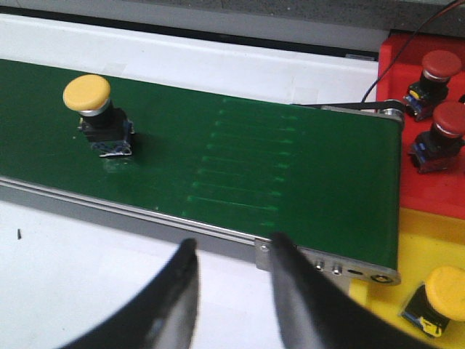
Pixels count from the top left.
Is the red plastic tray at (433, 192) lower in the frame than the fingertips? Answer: No.
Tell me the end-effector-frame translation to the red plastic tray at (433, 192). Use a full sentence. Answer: In the end effector's own frame, reaching the red plastic tray at (433, 192) takes a move of 20.6 cm right, 8.6 cm down and 24.6 cm forward.
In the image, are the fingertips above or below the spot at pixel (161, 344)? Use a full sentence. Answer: In the image, the fingertips are above the spot at pixel (161, 344).
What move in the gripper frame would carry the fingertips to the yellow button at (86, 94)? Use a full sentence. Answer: Using the gripper's own axes, the move from the fingertips to the yellow button at (86, 94) is 11.8 cm left, 2.5 cm up and 18.6 cm forward.
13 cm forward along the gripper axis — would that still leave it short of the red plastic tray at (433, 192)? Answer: Yes
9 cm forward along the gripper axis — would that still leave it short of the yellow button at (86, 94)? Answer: Yes
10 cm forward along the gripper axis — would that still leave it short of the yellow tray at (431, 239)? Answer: Yes
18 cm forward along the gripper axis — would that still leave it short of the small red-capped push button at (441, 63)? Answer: Yes
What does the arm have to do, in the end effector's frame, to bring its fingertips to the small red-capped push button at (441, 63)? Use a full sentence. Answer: The hand-frame displacement from the fingertips to the small red-capped push button at (441, 63) is 21.4 cm right, 3.9 cm up and 29.2 cm forward.
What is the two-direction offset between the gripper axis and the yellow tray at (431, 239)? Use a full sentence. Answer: The alignment correction needed for the yellow tray at (431, 239) in the gripper frame is 19.0 cm right and 11.8 cm down.
